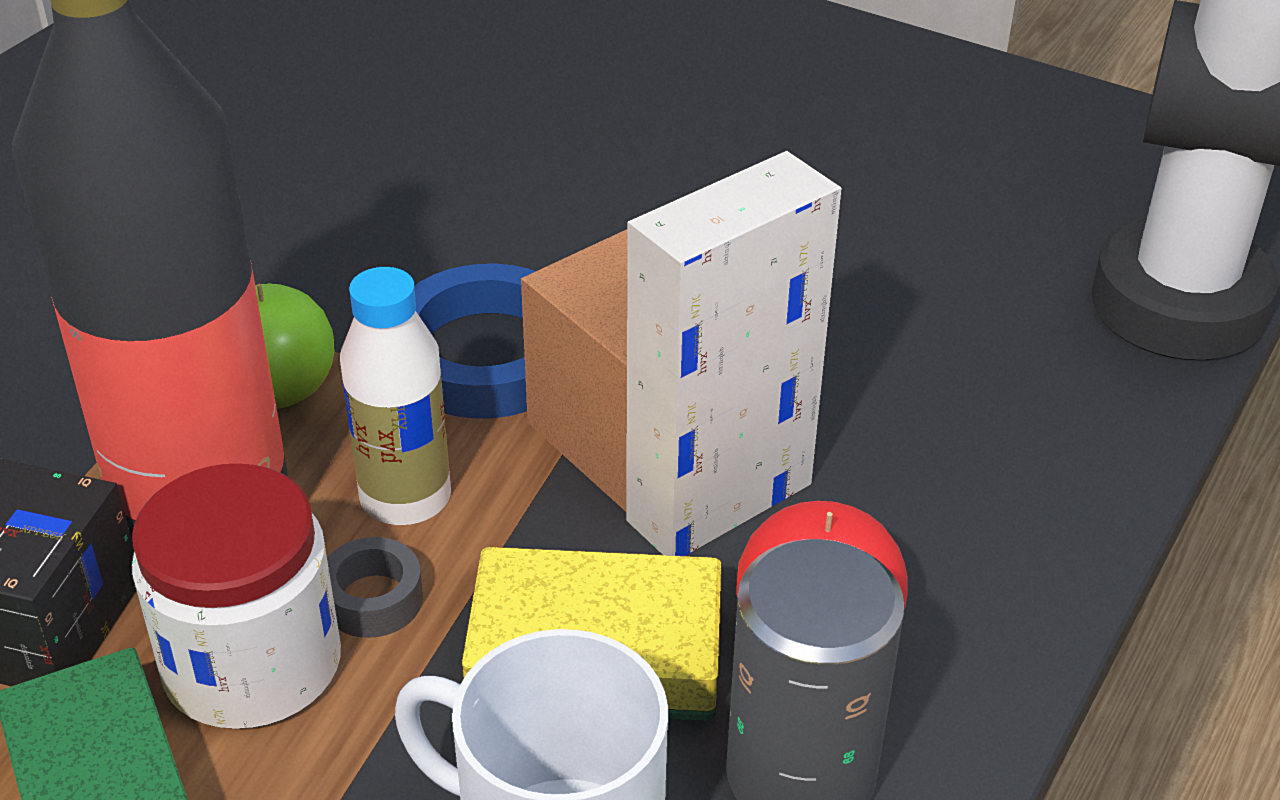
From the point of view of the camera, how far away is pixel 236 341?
785mm

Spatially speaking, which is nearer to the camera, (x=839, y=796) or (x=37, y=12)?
(x=839, y=796)

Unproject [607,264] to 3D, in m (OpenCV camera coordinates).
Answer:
(-0.016, -0.069, 0.890)

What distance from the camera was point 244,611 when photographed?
0.74 metres

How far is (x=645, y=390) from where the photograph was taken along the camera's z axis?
820mm

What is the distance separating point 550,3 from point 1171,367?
54.9 cm

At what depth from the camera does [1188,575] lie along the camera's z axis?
188.9cm

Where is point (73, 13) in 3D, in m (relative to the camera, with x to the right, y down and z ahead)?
(-0.221, -0.151, 0.683)

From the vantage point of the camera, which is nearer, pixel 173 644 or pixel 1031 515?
pixel 173 644

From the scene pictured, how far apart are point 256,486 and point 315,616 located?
0.06 m

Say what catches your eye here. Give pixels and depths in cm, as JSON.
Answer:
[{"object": "sponge", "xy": [610, 605], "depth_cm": 81.0}, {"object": "can", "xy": [812, 672], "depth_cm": 67.9}]

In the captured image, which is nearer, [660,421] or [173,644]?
[173,644]

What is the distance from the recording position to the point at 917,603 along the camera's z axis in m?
0.85

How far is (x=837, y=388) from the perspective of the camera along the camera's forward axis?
0.97 metres

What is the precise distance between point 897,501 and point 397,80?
1.663ft

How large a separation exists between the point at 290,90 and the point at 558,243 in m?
0.26

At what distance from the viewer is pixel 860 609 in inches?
27.14

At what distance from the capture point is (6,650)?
2.595 ft
